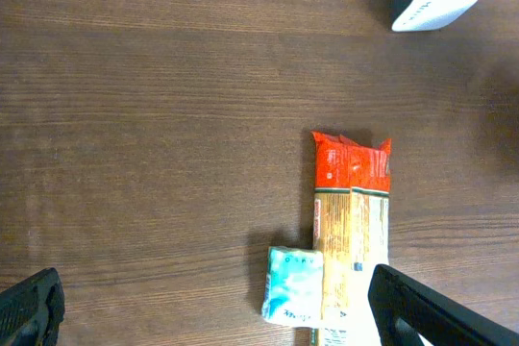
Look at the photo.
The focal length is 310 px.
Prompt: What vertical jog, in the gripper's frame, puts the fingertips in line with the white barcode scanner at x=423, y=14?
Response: Move the gripper 8.1 centimetres up.

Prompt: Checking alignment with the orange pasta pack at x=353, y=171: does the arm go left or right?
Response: Right, as far as I can tell.

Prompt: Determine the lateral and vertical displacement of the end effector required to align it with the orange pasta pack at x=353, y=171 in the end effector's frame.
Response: Move 14.4 centimetres right and 7.2 centimetres down.

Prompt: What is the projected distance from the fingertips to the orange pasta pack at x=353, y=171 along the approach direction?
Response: Estimated 22.9 centimetres.

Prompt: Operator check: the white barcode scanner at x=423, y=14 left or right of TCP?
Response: For the white barcode scanner at x=423, y=14, it's right.

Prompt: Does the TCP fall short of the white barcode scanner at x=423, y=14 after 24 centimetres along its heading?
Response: yes

